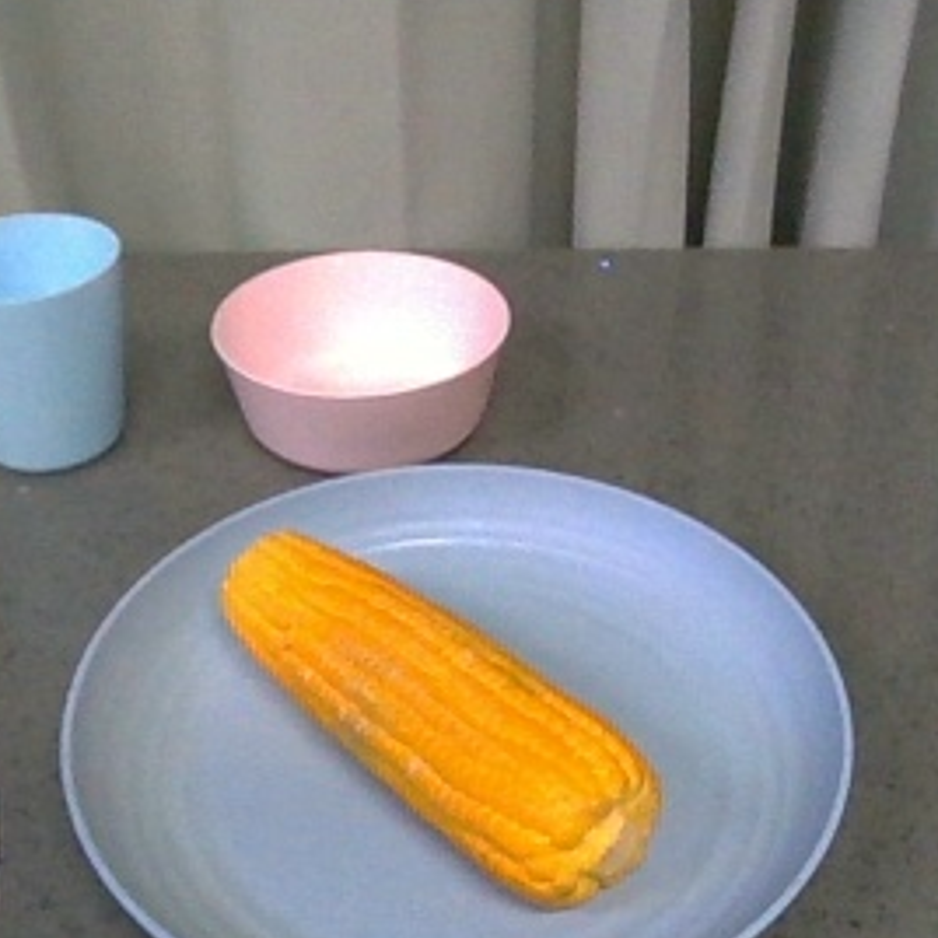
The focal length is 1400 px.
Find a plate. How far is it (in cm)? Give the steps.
Position in the image: (236, 834)
Edges: (61, 754), (852, 754)
Apparent size = 852 - 61 = 791 px
Physical size ≈ 21.4 cm
Depth = focal length · physical size / apparent size = 1400 · 21.4 / 791 = 37.9 cm
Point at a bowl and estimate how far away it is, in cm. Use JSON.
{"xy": [362, 355], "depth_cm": 60.5}
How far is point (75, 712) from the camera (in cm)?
39.0
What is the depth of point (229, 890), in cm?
36.6
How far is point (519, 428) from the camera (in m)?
0.569
